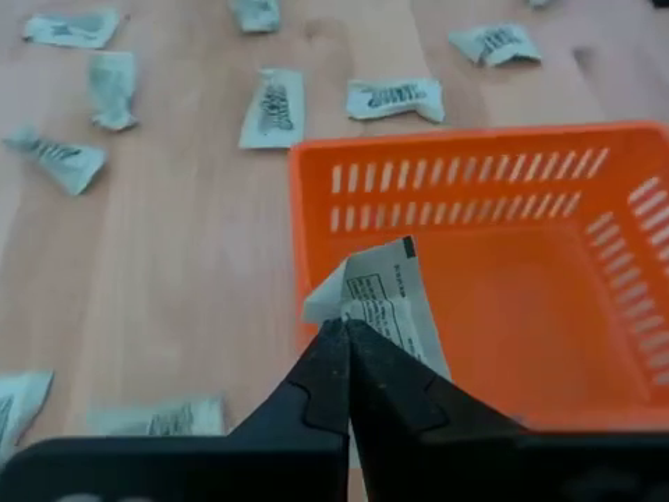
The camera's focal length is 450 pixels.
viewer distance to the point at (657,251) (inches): 7.4
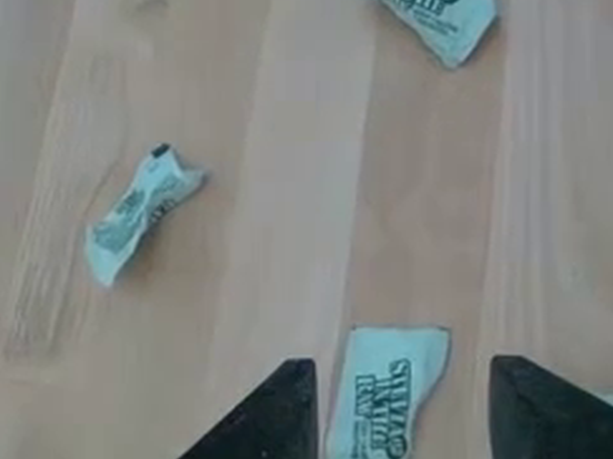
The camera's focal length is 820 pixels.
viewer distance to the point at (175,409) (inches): 11.5
